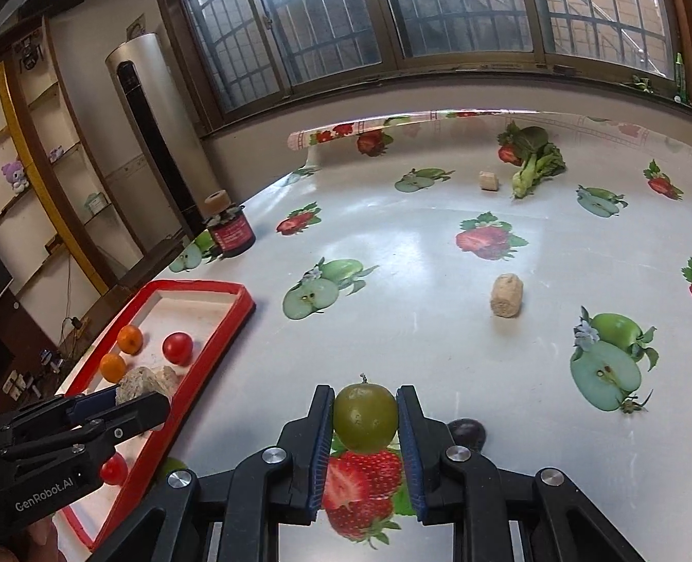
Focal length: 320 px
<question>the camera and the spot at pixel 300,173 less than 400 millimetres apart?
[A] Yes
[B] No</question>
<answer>[B] No</answer>
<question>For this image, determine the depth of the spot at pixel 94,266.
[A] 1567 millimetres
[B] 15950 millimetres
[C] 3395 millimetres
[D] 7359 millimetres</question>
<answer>[A] 1567 millimetres</answer>
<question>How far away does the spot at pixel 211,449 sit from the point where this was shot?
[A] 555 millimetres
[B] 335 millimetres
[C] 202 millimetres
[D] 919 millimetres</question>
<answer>[C] 202 millimetres</answer>
